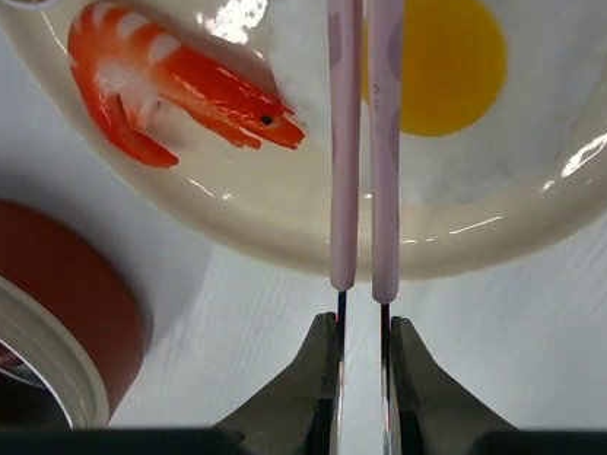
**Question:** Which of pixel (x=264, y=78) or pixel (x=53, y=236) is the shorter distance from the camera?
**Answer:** Looking at pixel (x=264, y=78) and pixel (x=53, y=236), the camera sits closer to pixel (x=264, y=78).

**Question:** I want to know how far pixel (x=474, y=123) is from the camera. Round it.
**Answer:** Looking through the camera, pixel (x=474, y=123) is about 15 centimeters away.

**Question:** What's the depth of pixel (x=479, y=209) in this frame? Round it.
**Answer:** Pixel (x=479, y=209) lies at roughly 17 centimeters from the camera.

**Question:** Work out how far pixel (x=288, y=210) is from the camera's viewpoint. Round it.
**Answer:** The distance from the camera to pixel (x=288, y=210) is 19 centimeters.

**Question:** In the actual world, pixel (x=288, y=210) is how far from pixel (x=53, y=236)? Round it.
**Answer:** The Euclidean distance from pixel (x=288, y=210) to pixel (x=53, y=236) measures 10 centimeters.

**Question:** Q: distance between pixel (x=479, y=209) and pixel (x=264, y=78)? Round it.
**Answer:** The vector from pixel (x=479, y=209) to pixel (x=264, y=78) has a length of 7 centimeters.

